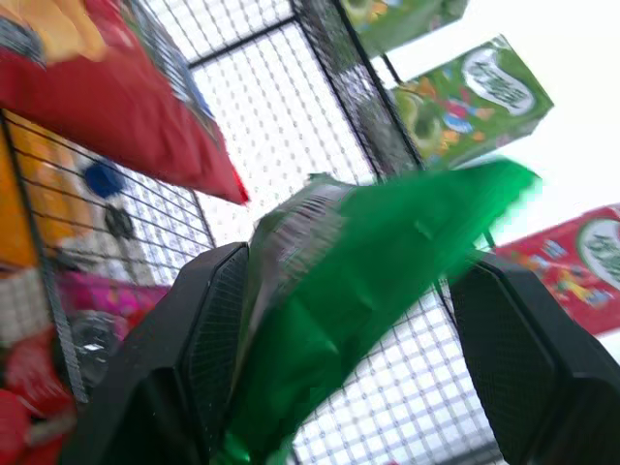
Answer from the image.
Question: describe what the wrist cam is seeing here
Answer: A black two-jaw gripper is around a shiny green packet above a white surface, with black wire mesh baskets, a red packet and colorful boxes nearby.

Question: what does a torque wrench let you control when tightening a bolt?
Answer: It lets you control how much torque is applied to the bolt.

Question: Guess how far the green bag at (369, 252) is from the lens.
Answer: approx. 0.073 meters

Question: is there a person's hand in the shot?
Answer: No, no hand is visible in the photo.

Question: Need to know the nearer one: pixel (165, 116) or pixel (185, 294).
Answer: pixel (185, 294)

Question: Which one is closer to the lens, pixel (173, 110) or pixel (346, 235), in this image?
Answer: pixel (346, 235)

